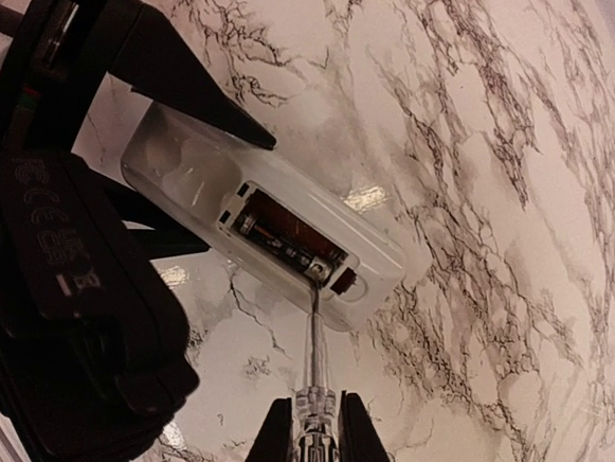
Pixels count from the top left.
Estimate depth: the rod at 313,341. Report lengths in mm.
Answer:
The rod at 313,341 appears at a camera distance of 119mm.
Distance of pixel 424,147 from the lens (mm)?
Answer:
The photo places pixel 424,147 at a depth of 237mm.
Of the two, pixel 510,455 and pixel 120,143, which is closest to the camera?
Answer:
Of pixel 510,455 and pixel 120,143, nearest the camera position is pixel 120,143.
